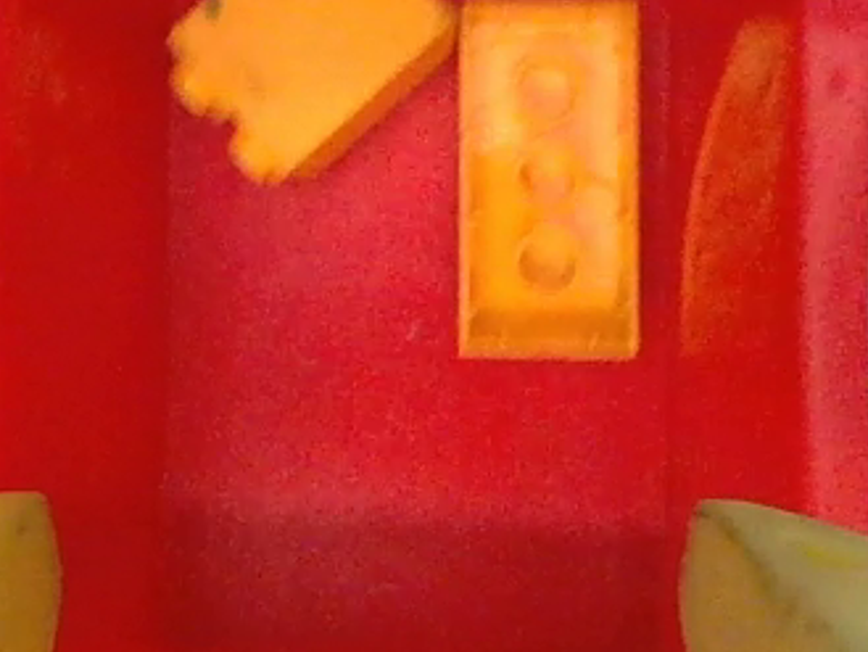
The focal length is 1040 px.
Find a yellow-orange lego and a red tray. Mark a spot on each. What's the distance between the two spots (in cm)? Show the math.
Yellow-orange lego: pixel (550, 64), depth ≈ 18.2 cm
Red tray: pixel (373, 560), depth ≈ 20.1 cm
Difference across the image ≈ 9.9 cm
Depth difference = 20.1 − 18.2 = 1.9 cm
Total distance = √(difference across the image² + depth difference²) = √(9.9² + 1.9²) = 10.1 cm
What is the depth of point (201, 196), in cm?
20.6
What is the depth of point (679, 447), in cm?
18.6
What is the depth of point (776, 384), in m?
0.133
